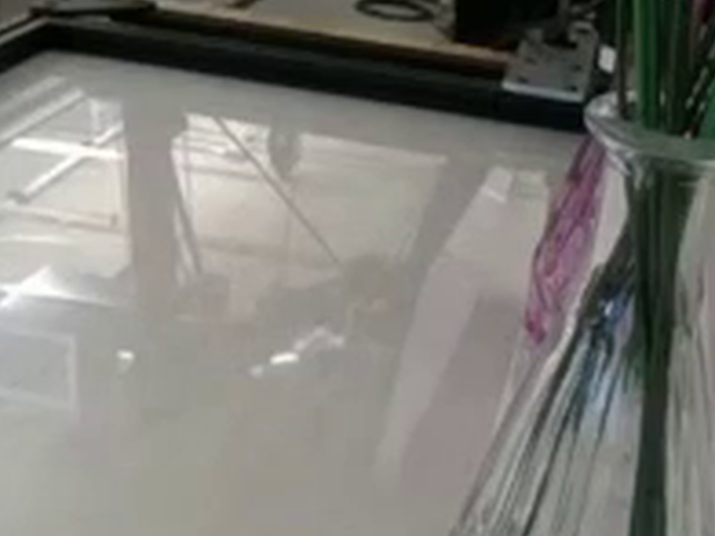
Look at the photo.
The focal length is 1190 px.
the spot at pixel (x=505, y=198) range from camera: 0.64 meters
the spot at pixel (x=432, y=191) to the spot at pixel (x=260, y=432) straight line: 0.25 meters
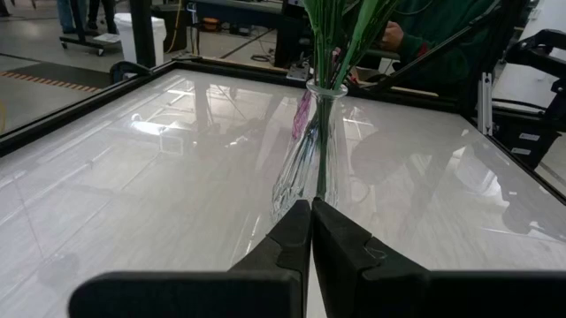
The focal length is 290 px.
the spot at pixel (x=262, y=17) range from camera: 0.97 meters
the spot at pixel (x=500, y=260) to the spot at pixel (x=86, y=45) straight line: 4.78 meters
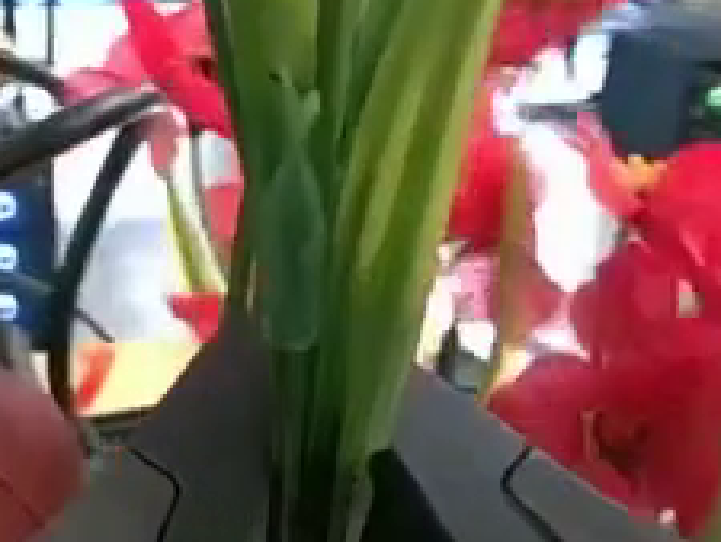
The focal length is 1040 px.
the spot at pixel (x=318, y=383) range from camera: 0.09 meters
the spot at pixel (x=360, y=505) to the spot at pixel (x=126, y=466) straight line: 0.02 meters
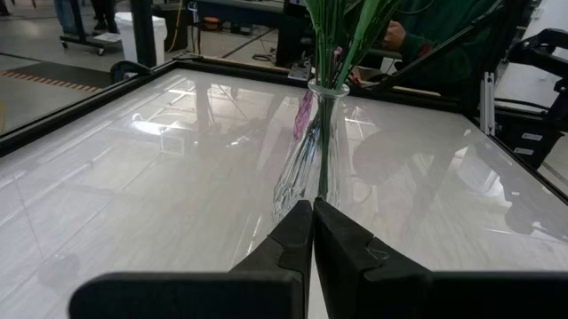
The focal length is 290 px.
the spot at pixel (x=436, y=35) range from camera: 0.89 meters
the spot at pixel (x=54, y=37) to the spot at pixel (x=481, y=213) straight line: 5.90 meters
